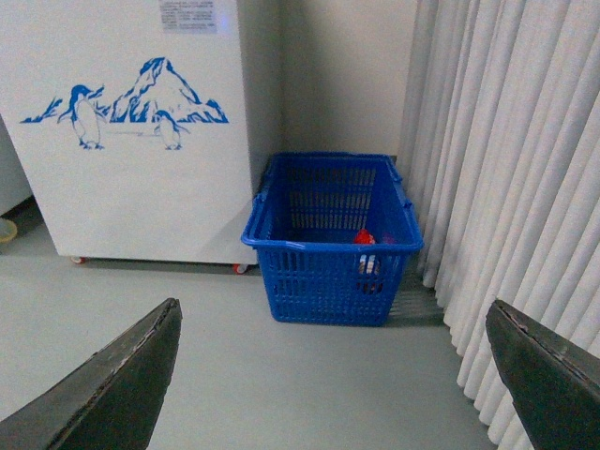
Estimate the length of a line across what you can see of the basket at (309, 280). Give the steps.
Physical span ≈ 32.6 cm
Opposite edges: (243, 234), (422, 242)
Span in the image = sqrt((422 - 243)^2 + (242 - 234)^2) = 179 px
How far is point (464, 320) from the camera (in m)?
0.74
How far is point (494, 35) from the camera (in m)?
0.57
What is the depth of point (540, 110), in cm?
46.5
